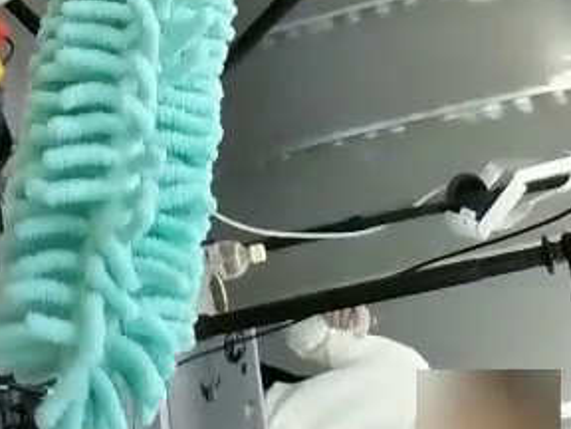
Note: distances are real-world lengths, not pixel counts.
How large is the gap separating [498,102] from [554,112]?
0.725 ft

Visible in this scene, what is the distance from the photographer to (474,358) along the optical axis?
2.422 m

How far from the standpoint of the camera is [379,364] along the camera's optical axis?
1.653 metres

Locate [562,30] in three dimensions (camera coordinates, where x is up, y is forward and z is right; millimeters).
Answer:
(760, 2729, 1131)

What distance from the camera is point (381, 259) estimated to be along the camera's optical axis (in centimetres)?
263.5

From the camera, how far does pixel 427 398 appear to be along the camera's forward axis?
146.5 centimetres

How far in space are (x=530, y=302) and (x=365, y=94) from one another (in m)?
1.056

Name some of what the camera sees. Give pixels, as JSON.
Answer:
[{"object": "duster", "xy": [119, 128]}]

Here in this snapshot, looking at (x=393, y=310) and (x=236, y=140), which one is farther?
(x=236, y=140)

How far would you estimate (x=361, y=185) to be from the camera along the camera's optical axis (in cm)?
277.8

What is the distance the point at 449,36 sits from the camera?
112.76 inches

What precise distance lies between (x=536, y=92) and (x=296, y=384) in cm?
162.0

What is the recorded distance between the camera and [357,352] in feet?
5.502

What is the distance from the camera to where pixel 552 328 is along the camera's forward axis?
237.2cm

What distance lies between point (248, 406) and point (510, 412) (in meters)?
0.731

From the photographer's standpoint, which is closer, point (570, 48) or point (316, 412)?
point (316, 412)

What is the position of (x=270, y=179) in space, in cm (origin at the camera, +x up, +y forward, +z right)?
(14.1, 290.1, -5.7)

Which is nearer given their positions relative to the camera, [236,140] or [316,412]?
[316,412]
